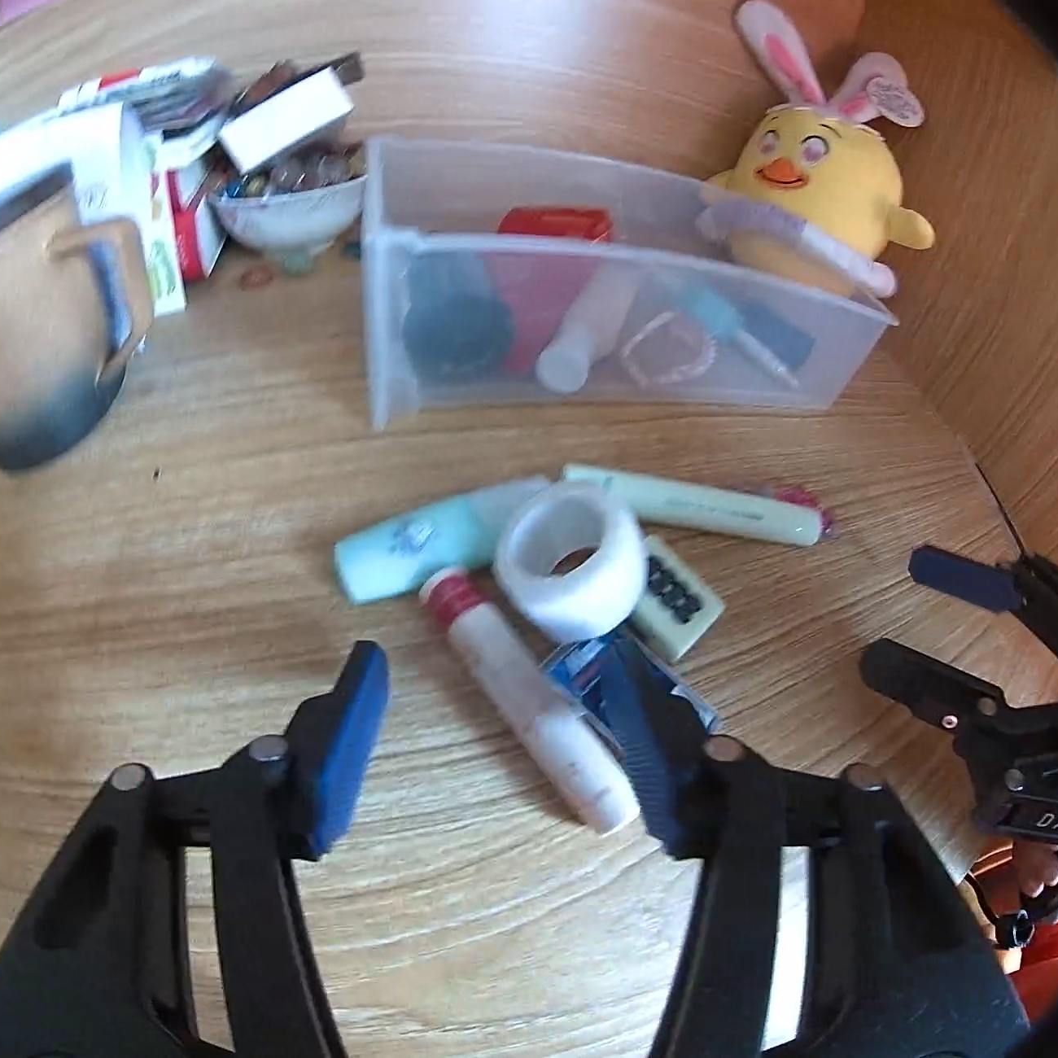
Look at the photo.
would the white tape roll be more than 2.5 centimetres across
yes

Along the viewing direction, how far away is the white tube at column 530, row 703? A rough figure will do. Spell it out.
twelve centimetres

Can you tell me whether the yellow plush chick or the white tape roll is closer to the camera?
the white tape roll

